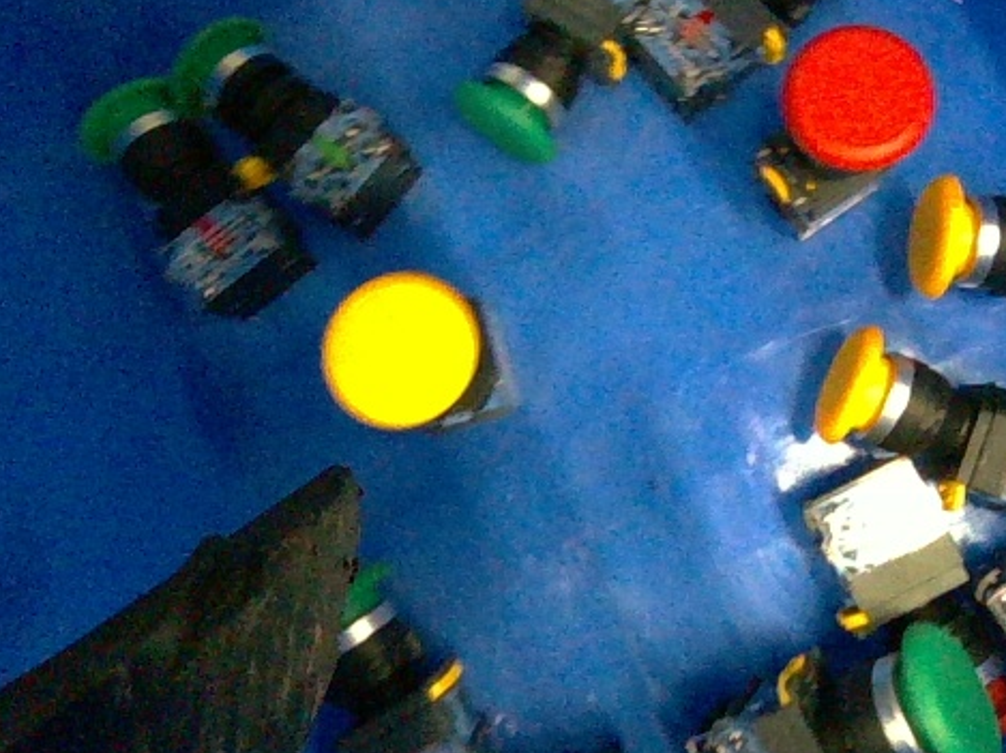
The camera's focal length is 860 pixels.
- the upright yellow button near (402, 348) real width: 1.5 in
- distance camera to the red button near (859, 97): 8.7 in
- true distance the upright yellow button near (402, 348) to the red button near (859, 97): 5.2 in
